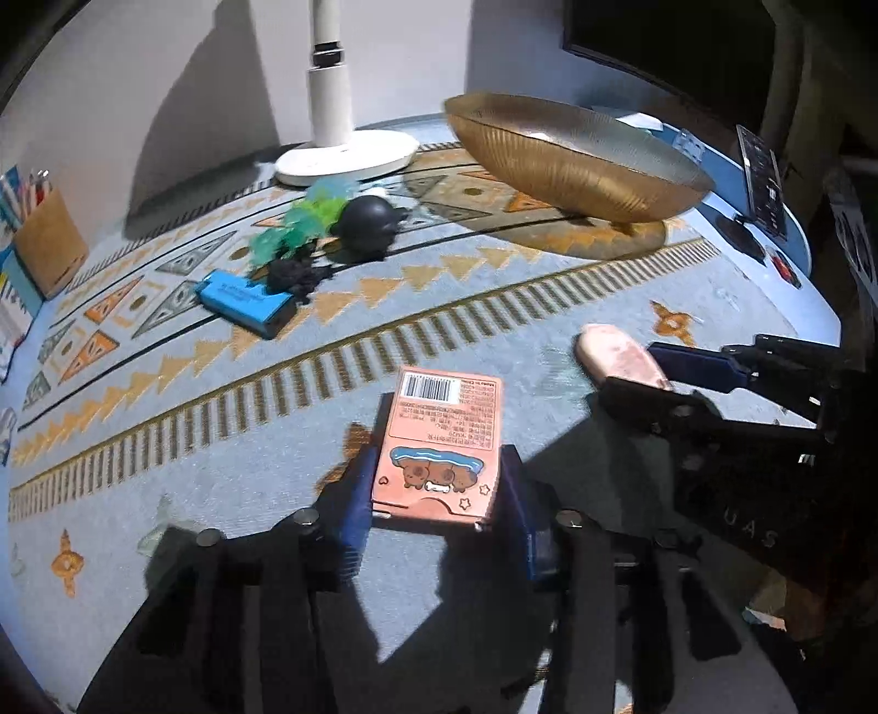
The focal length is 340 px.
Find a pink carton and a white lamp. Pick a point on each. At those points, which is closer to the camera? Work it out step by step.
Pink carton: pixel (440, 452), depth ≈ 10.8 cm
White lamp: pixel (345, 152), depth ≈ 29.6 cm
Comparison: 10.8 < 29.6
Closer to the camera: pink carton
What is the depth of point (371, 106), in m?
0.350
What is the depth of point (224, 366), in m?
0.152
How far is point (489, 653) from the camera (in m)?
0.083
